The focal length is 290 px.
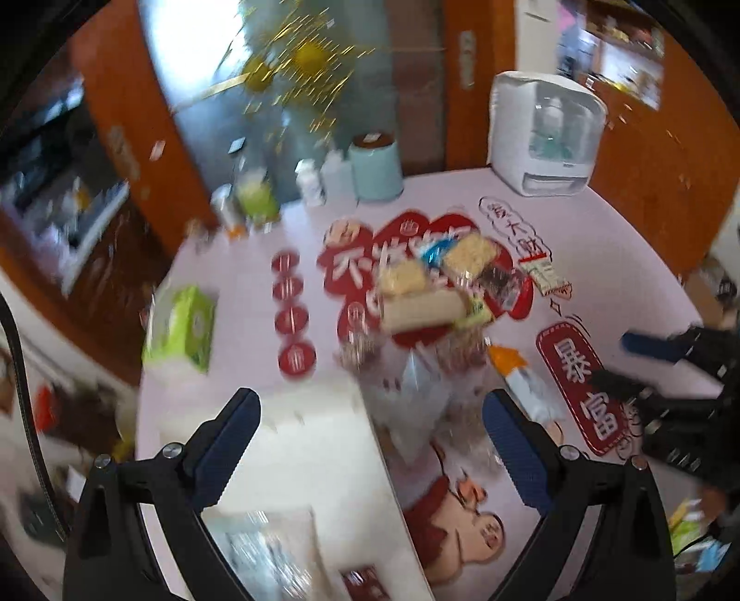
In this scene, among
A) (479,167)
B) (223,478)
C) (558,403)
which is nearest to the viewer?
(223,478)

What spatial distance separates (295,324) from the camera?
415 millimetres

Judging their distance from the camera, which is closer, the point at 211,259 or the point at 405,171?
the point at 211,259

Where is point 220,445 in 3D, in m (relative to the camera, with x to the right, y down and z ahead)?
(-0.048, 0.043, 0.076)

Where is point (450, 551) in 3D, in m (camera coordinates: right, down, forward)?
(0.089, 0.257, 0.219)

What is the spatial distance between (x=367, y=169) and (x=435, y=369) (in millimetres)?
399

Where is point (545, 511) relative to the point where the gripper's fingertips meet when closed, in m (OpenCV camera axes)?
(0.049, 0.019, -0.078)

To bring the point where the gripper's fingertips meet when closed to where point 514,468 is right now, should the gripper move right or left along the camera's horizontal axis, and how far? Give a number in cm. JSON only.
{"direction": "right", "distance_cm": 5.0}

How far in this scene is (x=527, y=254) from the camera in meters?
0.45

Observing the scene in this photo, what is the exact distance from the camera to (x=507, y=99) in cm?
42.2

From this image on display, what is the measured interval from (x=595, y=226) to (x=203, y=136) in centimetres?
90.3

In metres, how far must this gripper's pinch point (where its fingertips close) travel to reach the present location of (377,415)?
0.17

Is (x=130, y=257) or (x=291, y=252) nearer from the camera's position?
(x=291, y=252)

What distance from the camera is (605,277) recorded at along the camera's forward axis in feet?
1.32

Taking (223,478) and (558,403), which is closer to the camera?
(223,478)

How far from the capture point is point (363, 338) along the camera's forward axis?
36.0 cm

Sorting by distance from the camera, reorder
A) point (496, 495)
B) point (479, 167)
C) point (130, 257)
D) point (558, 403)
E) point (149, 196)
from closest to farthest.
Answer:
1. point (496, 495)
2. point (558, 403)
3. point (149, 196)
4. point (479, 167)
5. point (130, 257)

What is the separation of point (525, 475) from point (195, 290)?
472 mm

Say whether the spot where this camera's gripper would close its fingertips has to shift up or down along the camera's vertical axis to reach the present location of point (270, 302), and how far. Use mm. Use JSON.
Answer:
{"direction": "up", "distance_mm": 54}

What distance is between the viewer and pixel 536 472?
0.06 metres

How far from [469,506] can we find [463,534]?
0.03 meters

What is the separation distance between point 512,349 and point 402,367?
149 millimetres

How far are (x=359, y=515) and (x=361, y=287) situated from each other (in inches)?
12.65

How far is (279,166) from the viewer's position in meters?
0.57

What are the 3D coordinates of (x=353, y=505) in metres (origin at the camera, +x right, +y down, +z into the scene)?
(-0.016, 0.211, 0.262)

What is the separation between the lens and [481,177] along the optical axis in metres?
0.61

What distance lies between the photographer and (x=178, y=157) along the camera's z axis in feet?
1.45
